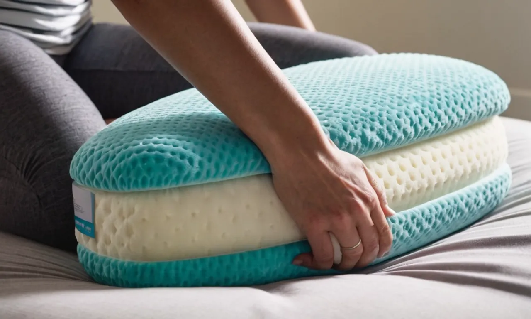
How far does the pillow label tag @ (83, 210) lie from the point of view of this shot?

936 mm

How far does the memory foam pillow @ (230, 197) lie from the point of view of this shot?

896 mm

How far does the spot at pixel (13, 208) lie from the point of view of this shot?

1096 mm

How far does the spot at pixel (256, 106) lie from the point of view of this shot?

918 mm

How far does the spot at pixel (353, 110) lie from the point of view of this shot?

970 mm

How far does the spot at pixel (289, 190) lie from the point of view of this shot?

907 mm

